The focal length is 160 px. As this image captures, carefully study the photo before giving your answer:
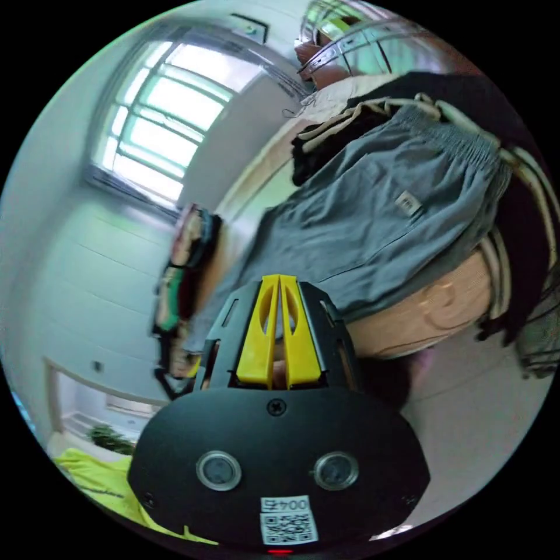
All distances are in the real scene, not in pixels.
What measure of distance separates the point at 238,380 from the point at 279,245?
37.5cm

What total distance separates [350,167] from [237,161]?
2197 millimetres

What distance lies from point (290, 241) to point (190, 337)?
77.8 cm

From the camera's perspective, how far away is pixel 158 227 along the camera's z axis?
7.049 ft

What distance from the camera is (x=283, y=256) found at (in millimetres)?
384

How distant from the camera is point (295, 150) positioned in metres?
0.461

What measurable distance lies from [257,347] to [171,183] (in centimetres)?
307.0

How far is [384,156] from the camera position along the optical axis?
8.01 inches

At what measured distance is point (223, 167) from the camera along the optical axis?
6.048 ft

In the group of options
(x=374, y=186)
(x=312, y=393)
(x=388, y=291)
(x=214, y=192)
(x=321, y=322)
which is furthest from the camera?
(x=214, y=192)

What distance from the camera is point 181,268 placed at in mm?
1104

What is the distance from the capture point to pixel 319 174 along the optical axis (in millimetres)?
347

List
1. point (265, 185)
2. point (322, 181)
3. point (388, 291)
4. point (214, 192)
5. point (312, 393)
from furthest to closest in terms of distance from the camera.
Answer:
point (214, 192)
point (265, 185)
point (322, 181)
point (388, 291)
point (312, 393)

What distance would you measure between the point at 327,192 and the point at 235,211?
0.851m

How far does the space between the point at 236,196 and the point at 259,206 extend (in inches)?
26.23

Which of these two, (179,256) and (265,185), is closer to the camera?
(265,185)

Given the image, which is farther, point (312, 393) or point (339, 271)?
point (339, 271)

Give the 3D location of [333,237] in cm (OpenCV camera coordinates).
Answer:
(9.3, -8.8, 28.4)

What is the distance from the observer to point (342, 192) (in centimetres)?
28.8

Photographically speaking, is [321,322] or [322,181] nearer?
[321,322]

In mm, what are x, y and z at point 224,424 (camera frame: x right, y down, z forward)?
(-19, 45, 39)

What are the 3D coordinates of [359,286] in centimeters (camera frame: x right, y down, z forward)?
(10.1, 0.2, 20.1)

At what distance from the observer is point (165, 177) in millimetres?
1867
